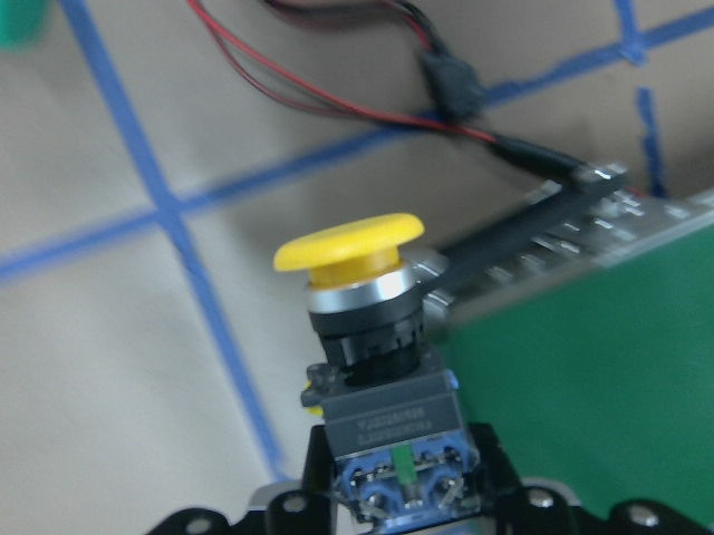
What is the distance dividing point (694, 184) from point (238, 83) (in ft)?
0.804

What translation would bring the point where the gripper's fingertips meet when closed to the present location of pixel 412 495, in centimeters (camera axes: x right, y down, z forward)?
(0.0, -0.5, -4.1)

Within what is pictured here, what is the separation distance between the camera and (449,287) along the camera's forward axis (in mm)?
201

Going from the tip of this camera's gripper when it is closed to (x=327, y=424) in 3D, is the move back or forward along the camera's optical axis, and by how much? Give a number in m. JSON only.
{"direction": "back", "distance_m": 0.037}

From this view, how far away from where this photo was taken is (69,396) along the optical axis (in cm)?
26.0

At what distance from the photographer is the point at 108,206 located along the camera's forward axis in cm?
24.1

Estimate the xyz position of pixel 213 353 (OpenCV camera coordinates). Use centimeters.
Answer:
(-7.5, 4.3, 26.5)

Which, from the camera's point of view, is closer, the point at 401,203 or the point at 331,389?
the point at 331,389

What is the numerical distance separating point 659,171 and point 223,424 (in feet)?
0.884

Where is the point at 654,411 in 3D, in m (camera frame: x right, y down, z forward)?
(0.128, 0.062, 0.224)

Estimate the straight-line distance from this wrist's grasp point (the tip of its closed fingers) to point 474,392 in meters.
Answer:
0.060

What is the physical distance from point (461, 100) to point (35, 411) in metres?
0.259

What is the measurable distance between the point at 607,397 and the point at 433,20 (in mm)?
186

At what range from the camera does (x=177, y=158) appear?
0.787 ft

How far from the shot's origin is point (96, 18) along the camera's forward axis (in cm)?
22.2

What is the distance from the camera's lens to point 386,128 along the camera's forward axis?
0.821 feet

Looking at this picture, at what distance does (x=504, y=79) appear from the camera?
0.830 feet

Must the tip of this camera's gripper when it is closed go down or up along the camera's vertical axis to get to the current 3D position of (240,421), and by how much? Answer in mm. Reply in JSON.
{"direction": "down", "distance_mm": 24}

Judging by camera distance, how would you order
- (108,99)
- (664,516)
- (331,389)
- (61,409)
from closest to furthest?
(664,516), (331,389), (108,99), (61,409)

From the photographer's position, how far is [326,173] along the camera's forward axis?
25.1 centimetres

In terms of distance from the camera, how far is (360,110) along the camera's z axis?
0.809 feet

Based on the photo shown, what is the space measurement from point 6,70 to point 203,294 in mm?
128

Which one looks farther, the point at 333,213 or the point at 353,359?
the point at 333,213

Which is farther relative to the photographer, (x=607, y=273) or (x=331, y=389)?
(x=607, y=273)

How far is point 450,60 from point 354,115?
0.050 m

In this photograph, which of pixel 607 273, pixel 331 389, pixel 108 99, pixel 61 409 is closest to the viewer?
pixel 331 389

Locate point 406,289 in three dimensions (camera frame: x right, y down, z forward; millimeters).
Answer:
(11, 5, 127)
